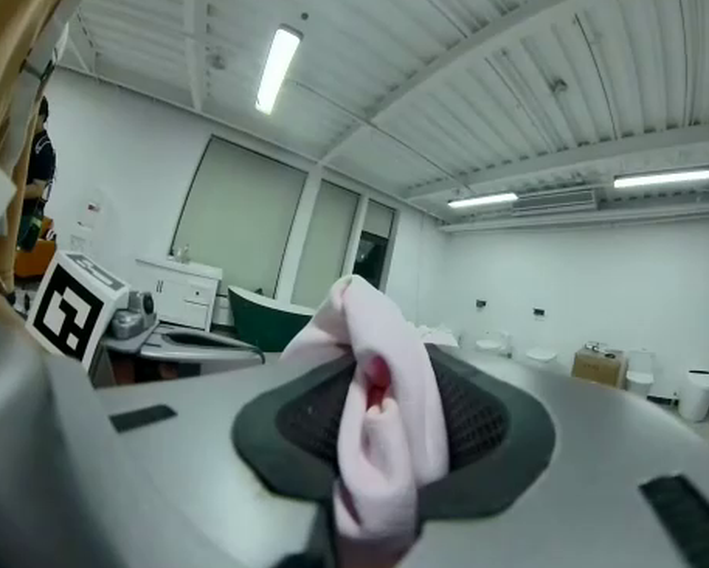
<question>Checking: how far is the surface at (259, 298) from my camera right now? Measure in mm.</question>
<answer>The camera sees the surface at (259, 298) at a depth of 3073 mm.</answer>
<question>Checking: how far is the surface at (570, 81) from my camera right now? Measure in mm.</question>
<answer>The camera sees the surface at (570, 81) at a depth of 850 mm.</answer>
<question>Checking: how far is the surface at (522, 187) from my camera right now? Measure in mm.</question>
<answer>The camera sees the surface at (522, 187) at a depth of 2661 mm.</answer>
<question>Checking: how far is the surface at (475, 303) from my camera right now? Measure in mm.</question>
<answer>The camera sees the surface at (475, 303) at a depth of 4184 mm.</answer>
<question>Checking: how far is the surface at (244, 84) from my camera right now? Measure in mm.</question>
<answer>The camera sees the surface at (244, 84) at a depth of 1942 mm.</answer>
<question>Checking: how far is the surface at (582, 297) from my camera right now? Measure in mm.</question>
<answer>The camera sees the surface at (582, 297) at a depth of 2473 mm.</answer>
